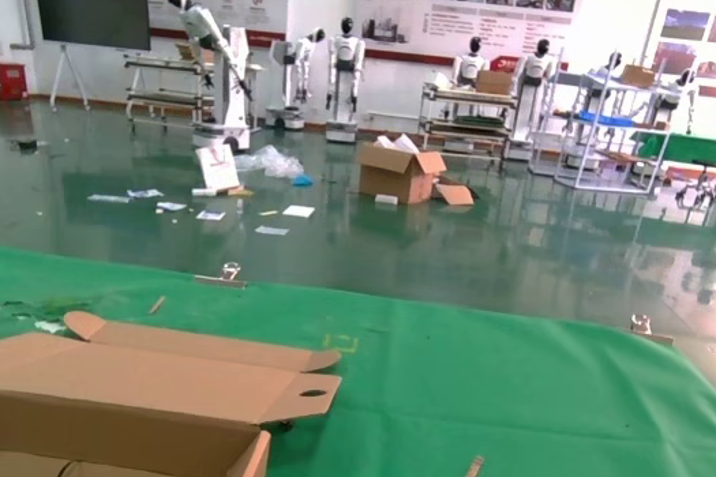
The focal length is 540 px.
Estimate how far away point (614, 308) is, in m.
2.83
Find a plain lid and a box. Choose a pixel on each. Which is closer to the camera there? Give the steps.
Plain lid: at (98, 331), depth: about 58.0 cm
Box: at (392, 172), depth: about 414.6 cm
Compare the depths: 58.0 < 414.6
Closer to the camera: plain lid
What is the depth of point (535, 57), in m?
5.00
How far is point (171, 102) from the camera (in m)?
5.69
